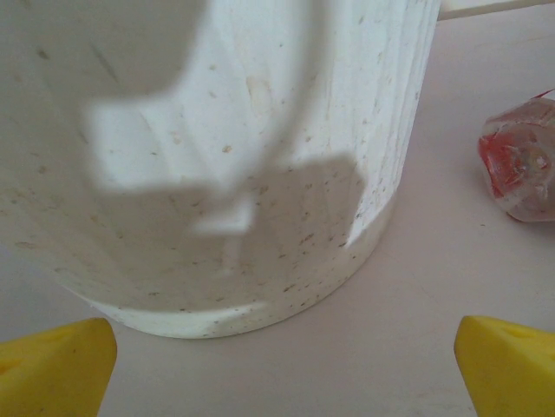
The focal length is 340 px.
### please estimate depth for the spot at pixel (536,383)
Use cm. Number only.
7

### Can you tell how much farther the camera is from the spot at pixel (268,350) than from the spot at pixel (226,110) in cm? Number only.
8

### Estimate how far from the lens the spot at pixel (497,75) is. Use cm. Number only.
27

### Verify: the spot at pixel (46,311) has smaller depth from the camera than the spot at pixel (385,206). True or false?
false

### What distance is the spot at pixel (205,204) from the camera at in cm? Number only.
9

